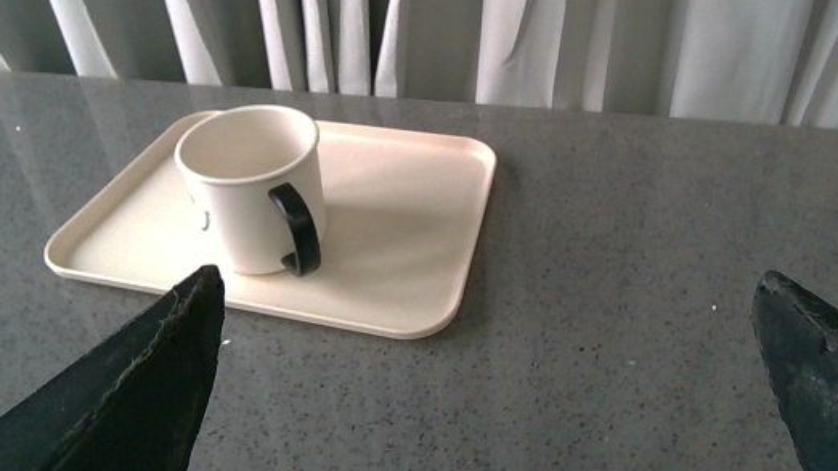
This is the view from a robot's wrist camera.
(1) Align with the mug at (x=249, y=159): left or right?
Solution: The answer is left.
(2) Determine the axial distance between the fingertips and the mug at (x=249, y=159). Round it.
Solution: About 32 centimeters, forward only.
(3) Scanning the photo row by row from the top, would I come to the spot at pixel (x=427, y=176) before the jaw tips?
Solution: Yes.
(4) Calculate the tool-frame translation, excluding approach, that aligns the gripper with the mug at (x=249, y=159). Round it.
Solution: Move 14 centimeters left and 17 centimeters down.
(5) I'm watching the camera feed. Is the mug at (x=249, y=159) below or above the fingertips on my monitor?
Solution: The mug at (x=249, y=159) appears above the fingertips in the image.
